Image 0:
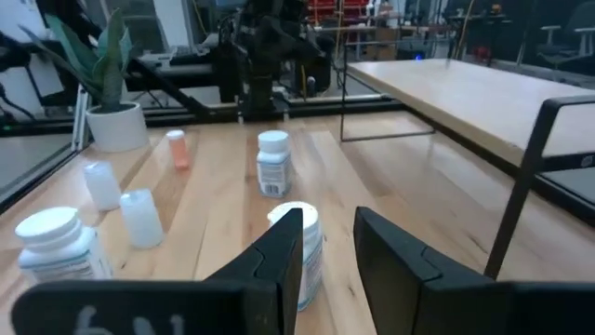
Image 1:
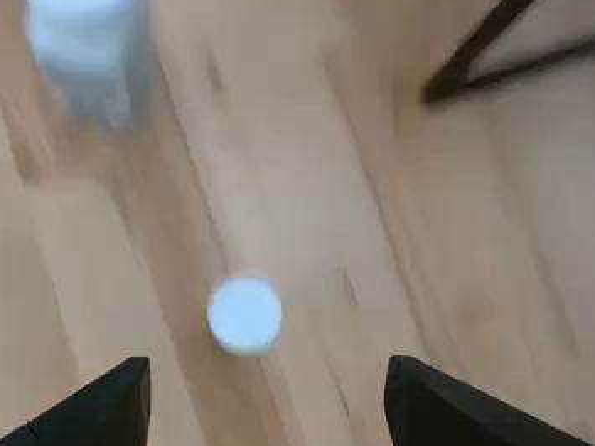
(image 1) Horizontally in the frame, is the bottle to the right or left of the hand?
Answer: Left.
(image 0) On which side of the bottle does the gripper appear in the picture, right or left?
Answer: Right.
